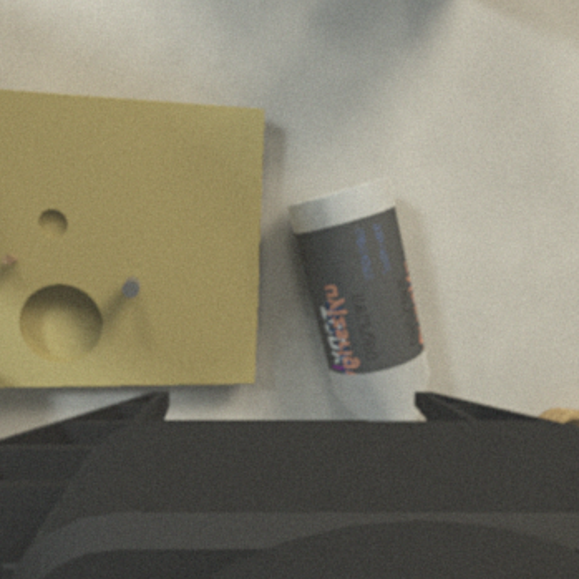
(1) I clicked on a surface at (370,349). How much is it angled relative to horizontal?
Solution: About 23°
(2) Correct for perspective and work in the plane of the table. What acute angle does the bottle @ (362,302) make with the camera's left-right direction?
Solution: About 75°
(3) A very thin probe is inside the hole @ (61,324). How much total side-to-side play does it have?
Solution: About 4.3 cm
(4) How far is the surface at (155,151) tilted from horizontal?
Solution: About 0°
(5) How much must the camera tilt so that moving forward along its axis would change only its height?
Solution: About 16°
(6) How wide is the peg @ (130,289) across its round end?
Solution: About 0.8 cm
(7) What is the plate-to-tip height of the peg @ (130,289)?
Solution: About 3.0 cm
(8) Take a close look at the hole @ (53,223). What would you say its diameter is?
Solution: About 1.5 cm
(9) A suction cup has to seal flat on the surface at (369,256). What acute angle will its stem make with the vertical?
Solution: About 2°
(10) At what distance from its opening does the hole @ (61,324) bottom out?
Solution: About 1.4 cm
